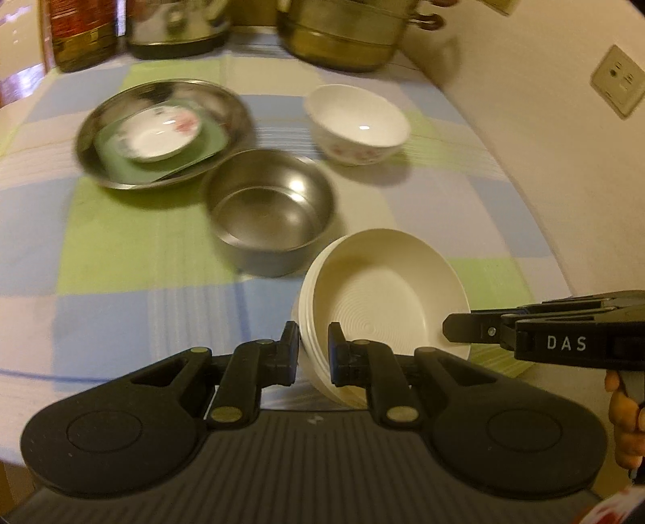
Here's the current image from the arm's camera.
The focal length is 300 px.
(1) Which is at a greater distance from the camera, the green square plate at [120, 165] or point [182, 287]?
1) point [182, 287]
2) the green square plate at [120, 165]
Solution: 2
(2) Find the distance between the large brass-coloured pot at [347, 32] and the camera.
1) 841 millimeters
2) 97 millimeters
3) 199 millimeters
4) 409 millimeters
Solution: 4
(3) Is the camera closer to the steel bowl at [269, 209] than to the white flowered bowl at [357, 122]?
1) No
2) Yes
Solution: 2
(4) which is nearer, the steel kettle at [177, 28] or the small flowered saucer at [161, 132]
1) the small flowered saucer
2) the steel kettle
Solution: 1
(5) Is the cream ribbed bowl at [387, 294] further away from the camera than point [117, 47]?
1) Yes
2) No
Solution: 2
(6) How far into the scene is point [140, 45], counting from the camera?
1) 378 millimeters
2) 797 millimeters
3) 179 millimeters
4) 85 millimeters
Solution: 1
